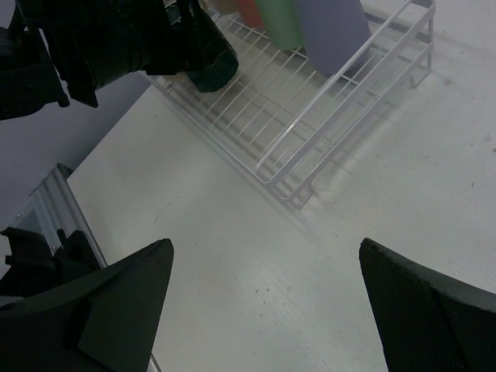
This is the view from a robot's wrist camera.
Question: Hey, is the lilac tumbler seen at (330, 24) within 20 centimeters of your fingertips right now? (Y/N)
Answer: N.

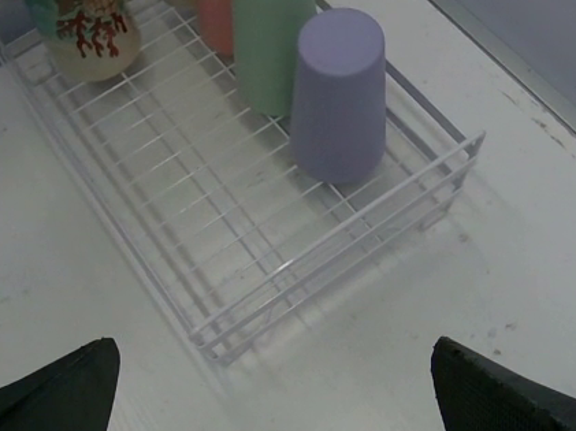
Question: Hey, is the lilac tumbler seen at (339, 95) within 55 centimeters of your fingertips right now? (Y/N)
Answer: Y.

